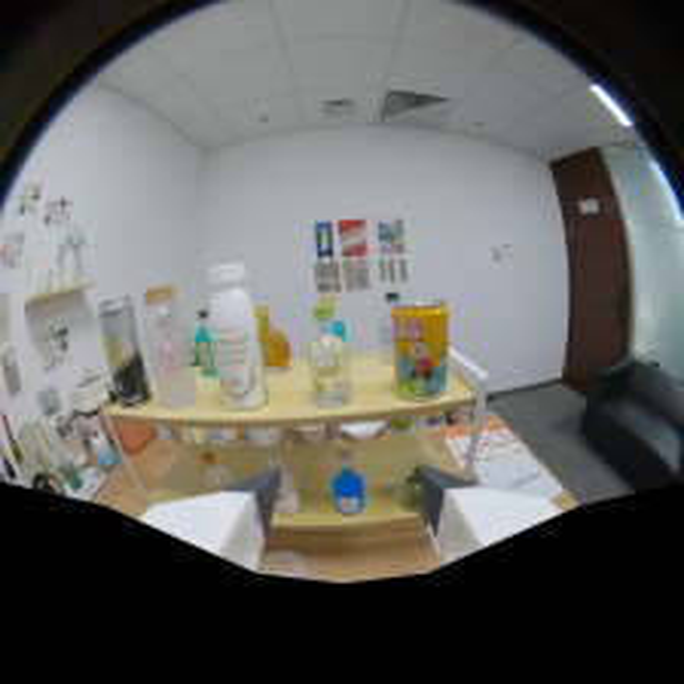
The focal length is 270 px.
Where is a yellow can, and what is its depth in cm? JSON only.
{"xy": [419, 349], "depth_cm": 23.7}
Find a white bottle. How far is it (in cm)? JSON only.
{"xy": [233, 337], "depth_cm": 24.2}
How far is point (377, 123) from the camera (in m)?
1.660
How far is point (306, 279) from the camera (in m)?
2.016
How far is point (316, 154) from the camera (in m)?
1.763
